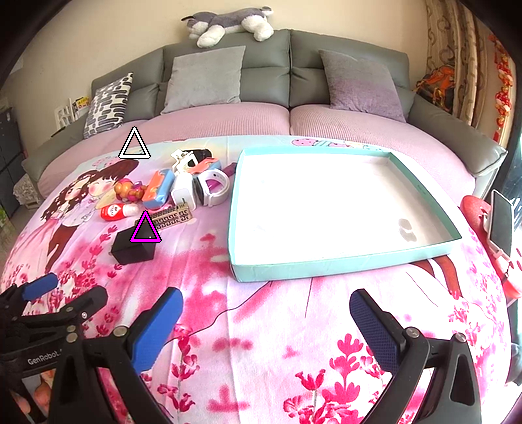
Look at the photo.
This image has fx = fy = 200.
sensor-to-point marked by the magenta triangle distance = 20.9 cm
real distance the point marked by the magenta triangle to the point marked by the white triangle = 54.1 cm
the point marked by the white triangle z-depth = 53.8 cm
